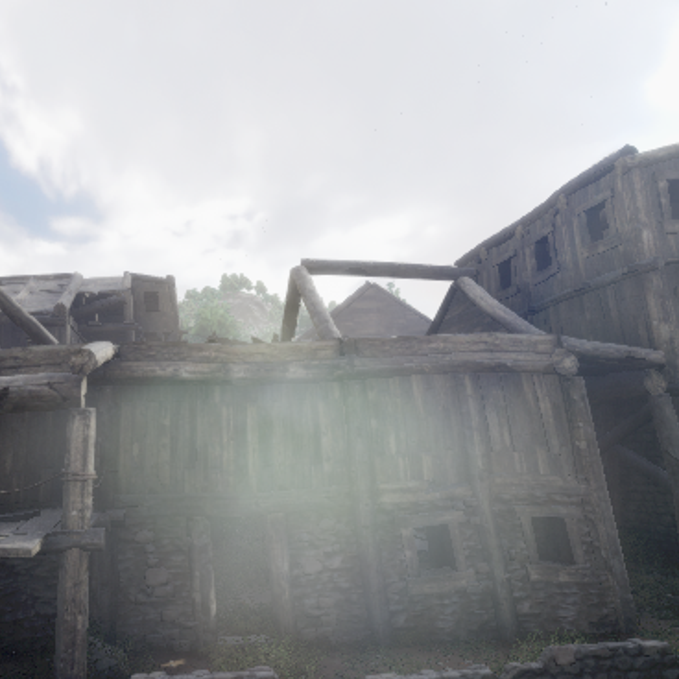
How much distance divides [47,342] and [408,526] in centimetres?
1138

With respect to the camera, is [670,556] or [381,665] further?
[670,556]

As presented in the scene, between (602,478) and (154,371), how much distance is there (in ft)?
30.2

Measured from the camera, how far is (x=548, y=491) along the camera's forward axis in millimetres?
12278

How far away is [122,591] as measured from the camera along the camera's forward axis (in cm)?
1006

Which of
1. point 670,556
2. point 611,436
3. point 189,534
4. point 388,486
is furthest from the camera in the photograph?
point 670,556

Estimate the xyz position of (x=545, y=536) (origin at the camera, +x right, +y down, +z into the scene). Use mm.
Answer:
(4573, 4501, 13835)

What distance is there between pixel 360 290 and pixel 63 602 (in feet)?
84.5

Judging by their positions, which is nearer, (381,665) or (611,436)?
(381,665)

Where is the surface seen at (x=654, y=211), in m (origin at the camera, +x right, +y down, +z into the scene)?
(7.33, -2.98, 15.05)

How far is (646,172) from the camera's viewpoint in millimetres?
15210

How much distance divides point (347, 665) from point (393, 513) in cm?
286

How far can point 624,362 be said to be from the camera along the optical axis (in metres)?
13.3

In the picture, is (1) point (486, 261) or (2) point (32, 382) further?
(1) point (486, 261)

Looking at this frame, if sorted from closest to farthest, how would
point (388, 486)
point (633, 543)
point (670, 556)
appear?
point (388, 486)
point (670, 556)
point (633, 543)

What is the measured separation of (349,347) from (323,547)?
3.97 metres

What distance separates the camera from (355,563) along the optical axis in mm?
11075

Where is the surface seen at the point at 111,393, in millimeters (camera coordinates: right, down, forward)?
(-4290, 1042, 10596)

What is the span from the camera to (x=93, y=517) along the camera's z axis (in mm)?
9197

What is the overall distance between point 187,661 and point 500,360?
8275mm

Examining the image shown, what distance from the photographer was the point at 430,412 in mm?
12123

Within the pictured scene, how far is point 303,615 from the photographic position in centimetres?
1067

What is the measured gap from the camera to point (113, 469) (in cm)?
1035
